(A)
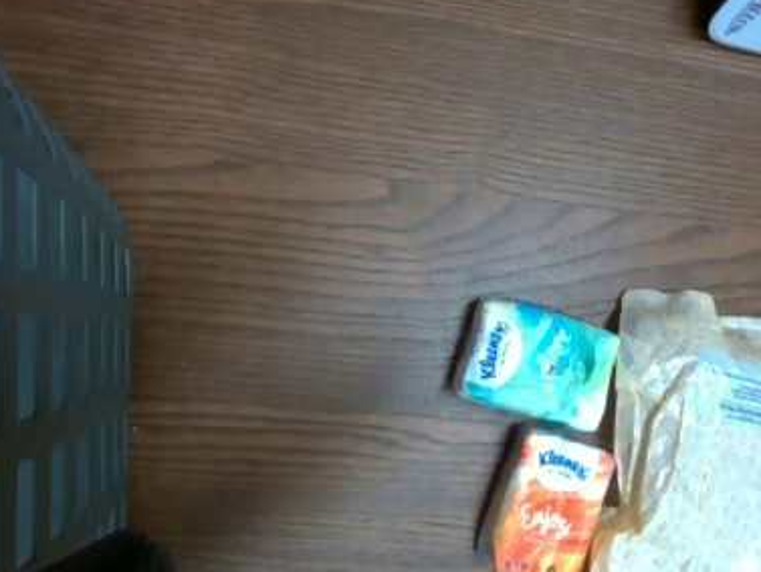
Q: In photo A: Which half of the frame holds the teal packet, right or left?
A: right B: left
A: A
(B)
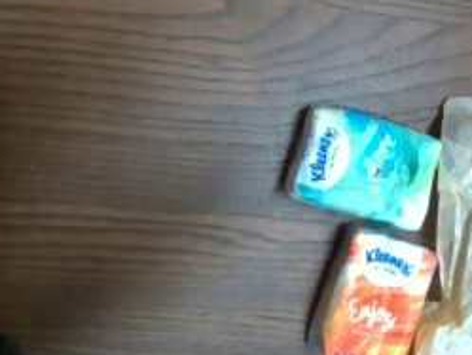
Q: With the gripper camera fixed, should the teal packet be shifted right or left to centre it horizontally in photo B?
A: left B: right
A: A
